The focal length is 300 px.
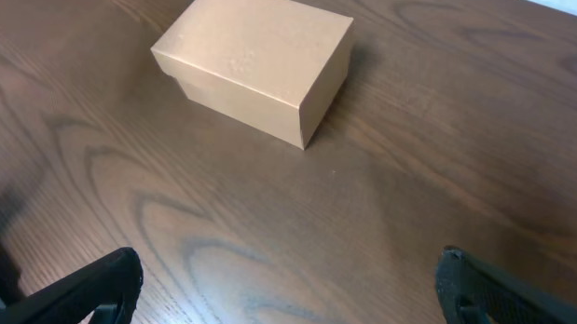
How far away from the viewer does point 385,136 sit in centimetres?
38.5

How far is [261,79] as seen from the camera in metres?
0.312

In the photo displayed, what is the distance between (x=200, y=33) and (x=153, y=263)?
273 millimetres

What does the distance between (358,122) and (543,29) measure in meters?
0.304

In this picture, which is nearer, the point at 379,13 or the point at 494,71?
the point at 494,71

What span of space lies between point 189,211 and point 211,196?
0.103 ft

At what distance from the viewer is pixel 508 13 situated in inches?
17.52

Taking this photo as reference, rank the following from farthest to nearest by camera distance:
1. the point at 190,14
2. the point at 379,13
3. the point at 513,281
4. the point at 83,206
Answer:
the point at 379,13, the point at 83,206, the point at 190,14, the point at 513,281

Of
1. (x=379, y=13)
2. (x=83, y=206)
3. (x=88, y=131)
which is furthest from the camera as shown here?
(x=379, y=13)

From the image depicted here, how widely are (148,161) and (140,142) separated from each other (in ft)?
0.113

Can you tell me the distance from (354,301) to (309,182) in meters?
0.139

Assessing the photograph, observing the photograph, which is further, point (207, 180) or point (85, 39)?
point (85, 39)

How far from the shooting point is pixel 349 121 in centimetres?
39.9

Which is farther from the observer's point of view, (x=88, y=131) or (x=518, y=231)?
(x=88, y=131)

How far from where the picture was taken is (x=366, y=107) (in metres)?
0.405

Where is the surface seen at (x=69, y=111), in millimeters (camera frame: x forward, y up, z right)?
(456, 78, -336)

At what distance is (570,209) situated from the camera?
328 millimetres

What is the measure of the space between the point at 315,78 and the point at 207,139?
0.181 metres

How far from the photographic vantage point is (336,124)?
40.0 centimetres

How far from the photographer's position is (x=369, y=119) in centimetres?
39.8

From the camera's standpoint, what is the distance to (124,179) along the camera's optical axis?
1.308 feet

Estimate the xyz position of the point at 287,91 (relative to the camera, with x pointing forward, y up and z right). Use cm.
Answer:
(30.2, 7.0, -0.1)

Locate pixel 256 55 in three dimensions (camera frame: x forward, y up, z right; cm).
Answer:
(32.6, 11.5, -3.4)
